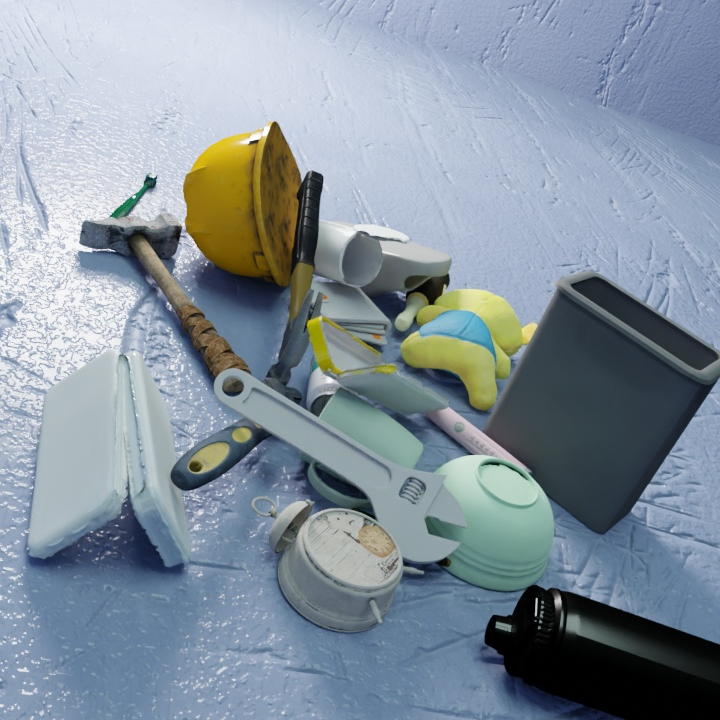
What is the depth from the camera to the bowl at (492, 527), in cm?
90.9
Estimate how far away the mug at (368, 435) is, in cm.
90.1
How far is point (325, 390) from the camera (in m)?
0.98
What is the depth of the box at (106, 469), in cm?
78.4
